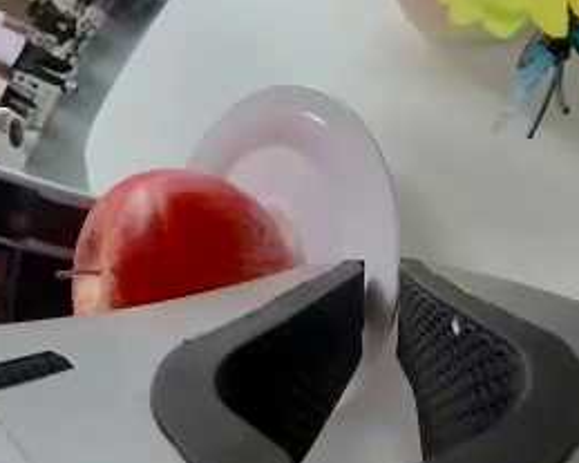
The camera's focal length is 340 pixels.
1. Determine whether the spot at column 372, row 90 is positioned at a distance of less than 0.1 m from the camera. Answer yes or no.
No.
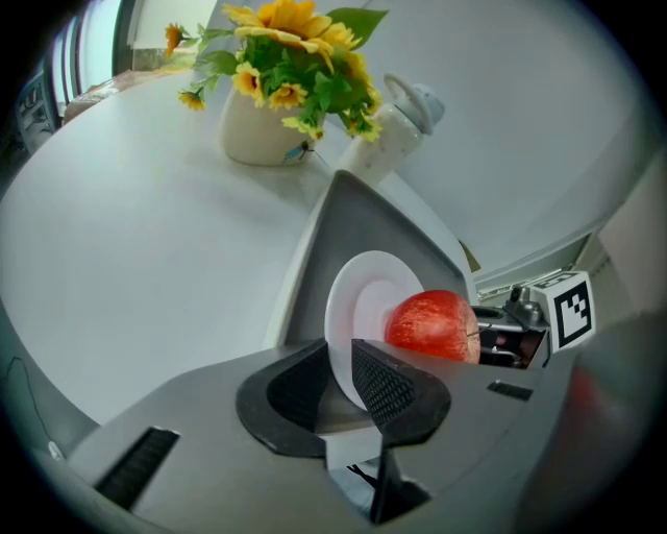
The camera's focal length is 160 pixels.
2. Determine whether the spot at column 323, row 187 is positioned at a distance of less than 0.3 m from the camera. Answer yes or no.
Yes.
